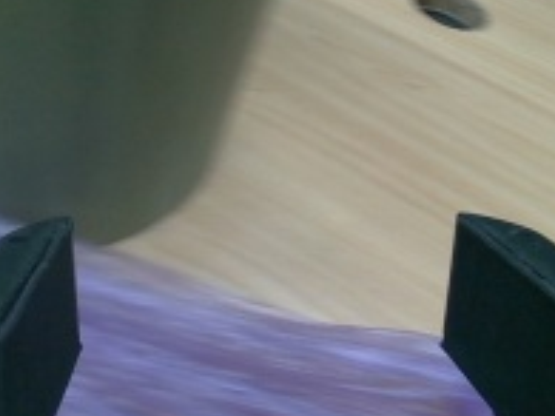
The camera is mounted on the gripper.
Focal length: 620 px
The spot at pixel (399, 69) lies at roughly 0.345m from the camera.
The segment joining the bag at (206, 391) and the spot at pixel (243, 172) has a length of 0.101m.
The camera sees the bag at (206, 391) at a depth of 0.198m.
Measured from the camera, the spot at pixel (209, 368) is 0.203m away.
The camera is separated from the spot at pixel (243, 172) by 0.266m.
